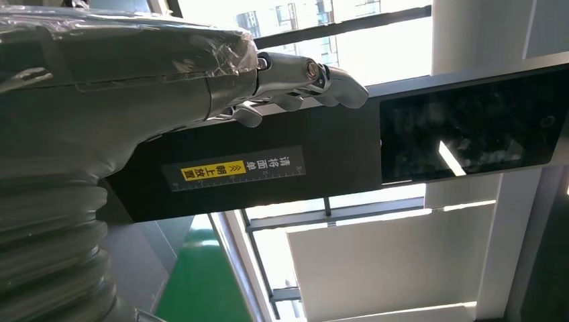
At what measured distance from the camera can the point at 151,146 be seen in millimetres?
430
